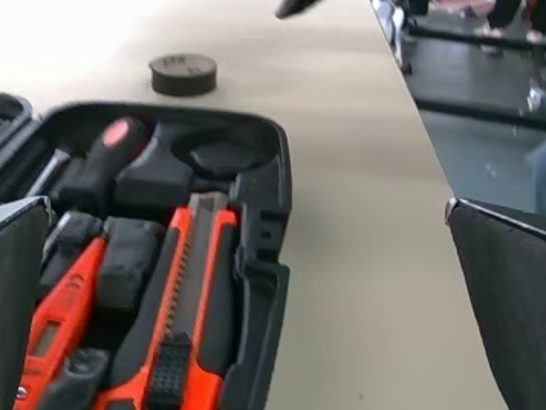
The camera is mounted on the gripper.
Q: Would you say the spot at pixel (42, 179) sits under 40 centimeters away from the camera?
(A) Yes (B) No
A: (A)
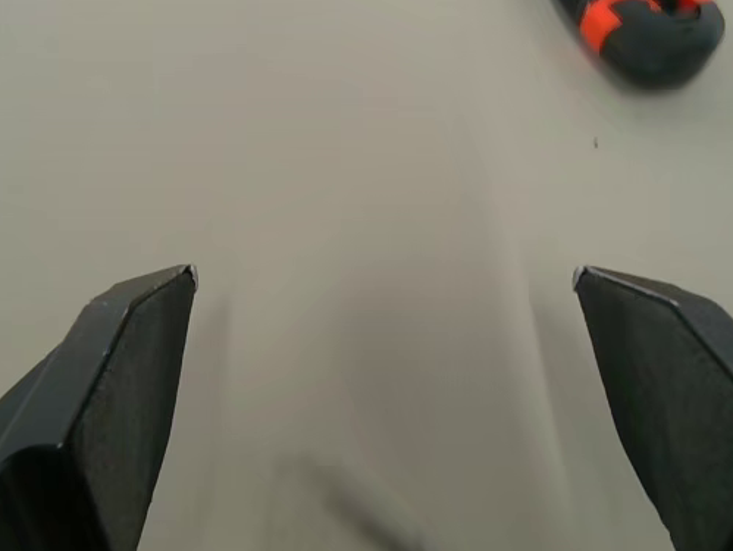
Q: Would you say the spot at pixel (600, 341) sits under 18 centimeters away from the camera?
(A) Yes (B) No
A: (A)
